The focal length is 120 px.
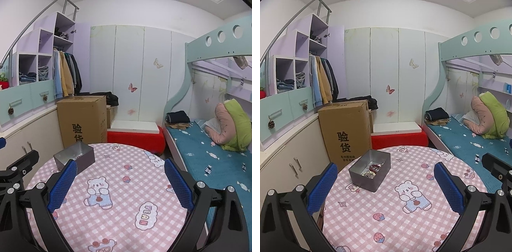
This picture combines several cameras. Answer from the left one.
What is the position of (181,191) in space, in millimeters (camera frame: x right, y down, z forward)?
(44, 50, 75)

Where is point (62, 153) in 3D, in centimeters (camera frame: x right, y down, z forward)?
(-25.7, 10.9, 42.6)

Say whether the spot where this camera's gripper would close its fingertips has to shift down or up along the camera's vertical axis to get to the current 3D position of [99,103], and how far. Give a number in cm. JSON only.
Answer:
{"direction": "up", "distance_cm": 25.1}

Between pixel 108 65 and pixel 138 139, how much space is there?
1.106 meters

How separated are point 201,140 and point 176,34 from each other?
4.991 feet

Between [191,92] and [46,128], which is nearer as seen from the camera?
[46,128]

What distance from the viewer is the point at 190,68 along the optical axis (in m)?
1.423

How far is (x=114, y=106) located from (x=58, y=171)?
1.435m

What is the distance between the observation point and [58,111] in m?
1.063

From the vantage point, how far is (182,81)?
154.3cm

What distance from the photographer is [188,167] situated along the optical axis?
2.819ft

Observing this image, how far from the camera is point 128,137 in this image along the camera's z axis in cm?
154.0

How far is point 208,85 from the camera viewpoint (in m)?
1.501

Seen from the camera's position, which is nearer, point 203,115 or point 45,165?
point 45,165

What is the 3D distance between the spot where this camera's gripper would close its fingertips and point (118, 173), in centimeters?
32.7

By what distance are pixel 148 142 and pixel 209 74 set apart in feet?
4.817

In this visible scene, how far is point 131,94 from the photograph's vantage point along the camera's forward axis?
1.691 meters

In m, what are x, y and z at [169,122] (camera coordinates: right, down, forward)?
(0.585, -0.045, 1.531)

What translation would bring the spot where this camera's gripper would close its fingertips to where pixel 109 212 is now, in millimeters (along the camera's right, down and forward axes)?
(-37, 204, 142)

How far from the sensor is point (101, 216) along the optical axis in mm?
255

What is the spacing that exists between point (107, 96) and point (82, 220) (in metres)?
1.355

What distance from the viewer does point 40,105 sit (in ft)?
3.040

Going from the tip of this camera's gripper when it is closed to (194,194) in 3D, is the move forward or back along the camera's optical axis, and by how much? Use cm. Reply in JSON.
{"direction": "back", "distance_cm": 6.5}

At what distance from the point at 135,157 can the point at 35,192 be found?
484 mm

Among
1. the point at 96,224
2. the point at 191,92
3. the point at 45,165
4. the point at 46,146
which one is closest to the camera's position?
the point at 96,224

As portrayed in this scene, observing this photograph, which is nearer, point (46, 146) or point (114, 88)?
point (46, 146)

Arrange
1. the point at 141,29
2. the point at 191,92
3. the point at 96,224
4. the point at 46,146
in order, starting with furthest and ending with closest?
the point at 191,92, the point at 141,29, the point at 46,146, the point at 96,224
